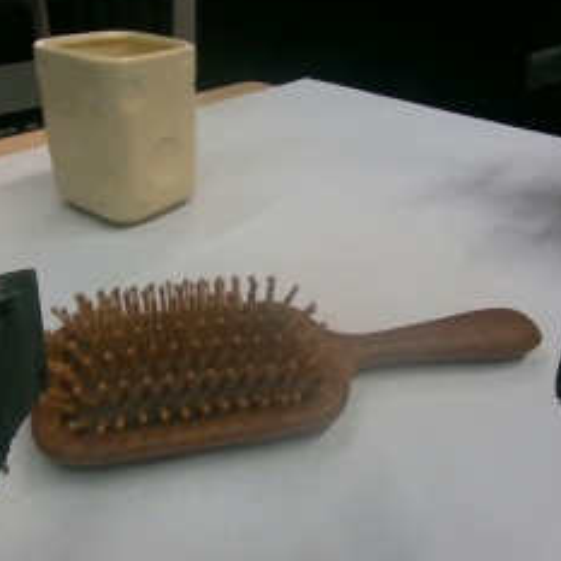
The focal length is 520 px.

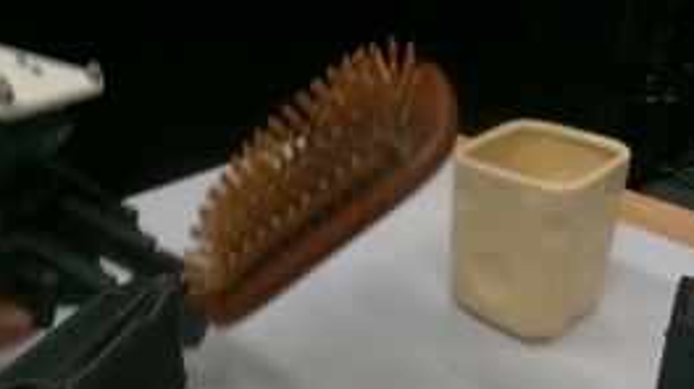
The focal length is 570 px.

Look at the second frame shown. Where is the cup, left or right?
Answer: right
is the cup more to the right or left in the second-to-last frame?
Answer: left
